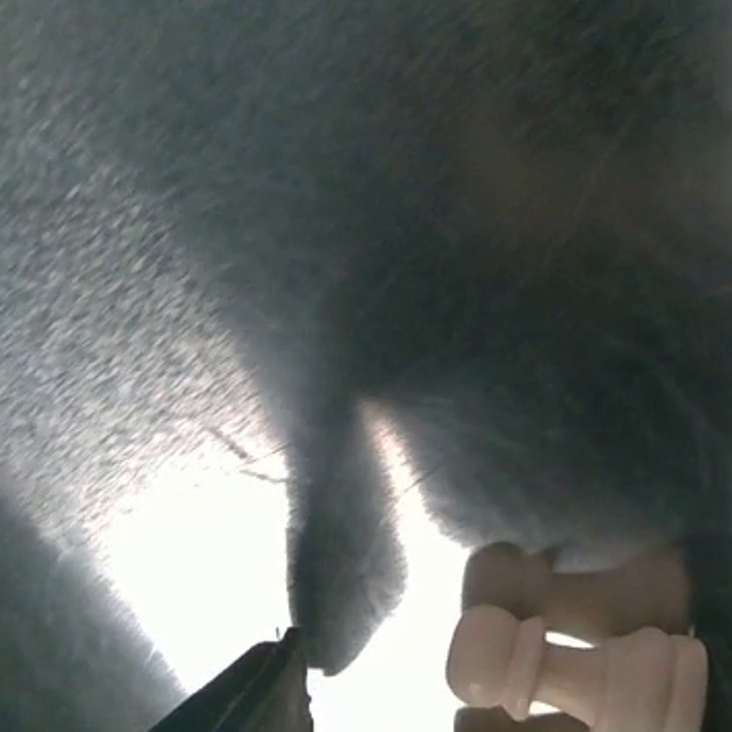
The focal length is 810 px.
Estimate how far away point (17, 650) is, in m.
0.11
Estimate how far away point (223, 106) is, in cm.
7.9
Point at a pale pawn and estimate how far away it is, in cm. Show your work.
Location: (636, 685)
Edges: (450, 653), (702, 716)
Size in the image = sqrt((702 - 450)^2 + (716 - 653)^2) = 260 px
Actual size ≈ 2.8 cm
Distance from the camera = focal length * actual size / size in the image = 810 * 2.8 / 260 = 8.7 cm
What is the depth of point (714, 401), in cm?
8.5
